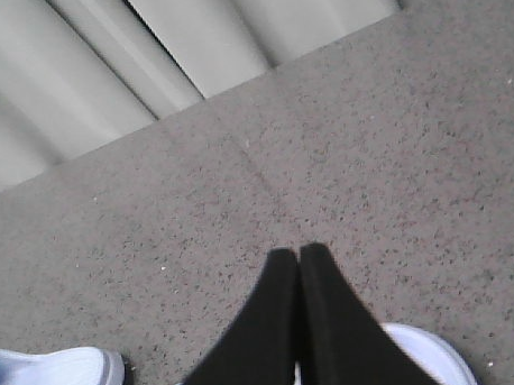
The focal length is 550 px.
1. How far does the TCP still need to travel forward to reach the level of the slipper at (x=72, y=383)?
About 20.5 cm, forward only.
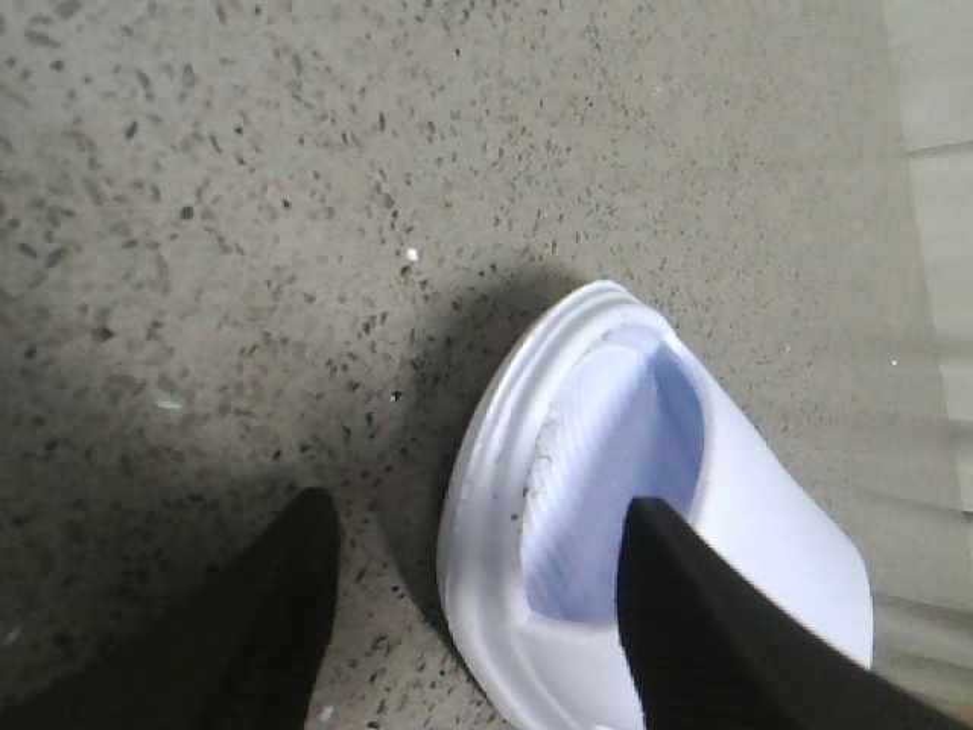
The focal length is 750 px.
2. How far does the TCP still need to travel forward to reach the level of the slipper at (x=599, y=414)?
About 5.3 cm, forward only.
